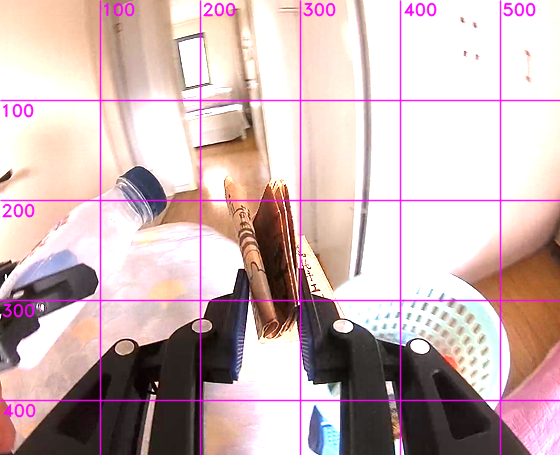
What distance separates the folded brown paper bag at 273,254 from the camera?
115 millimetres
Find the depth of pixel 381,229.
688 millimetres
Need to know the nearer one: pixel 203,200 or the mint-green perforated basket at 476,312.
the mint-green perforated basket at 476,312
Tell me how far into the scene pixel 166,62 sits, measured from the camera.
1748 millimetres
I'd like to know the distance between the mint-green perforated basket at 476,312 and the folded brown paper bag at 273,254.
339 millimetres
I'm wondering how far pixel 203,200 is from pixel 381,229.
1869 millimetres
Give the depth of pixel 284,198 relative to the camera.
121 millimetres
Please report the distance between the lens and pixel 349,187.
732 millimetres
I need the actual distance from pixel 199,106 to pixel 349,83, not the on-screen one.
4192 millimetres
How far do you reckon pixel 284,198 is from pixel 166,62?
2393 millimetres
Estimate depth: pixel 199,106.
3993 millimetres
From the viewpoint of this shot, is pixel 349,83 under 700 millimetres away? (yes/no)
yes
